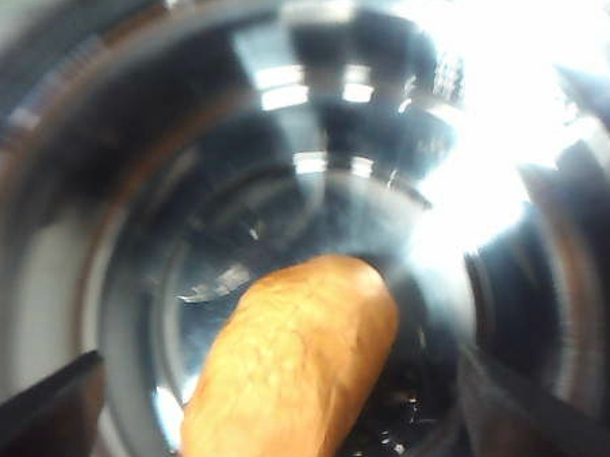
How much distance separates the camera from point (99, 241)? about 9.7 inches
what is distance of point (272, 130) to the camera about 9.5 inches
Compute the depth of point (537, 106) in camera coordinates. about 7.0 inches
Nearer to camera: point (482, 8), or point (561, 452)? point (561, 452)
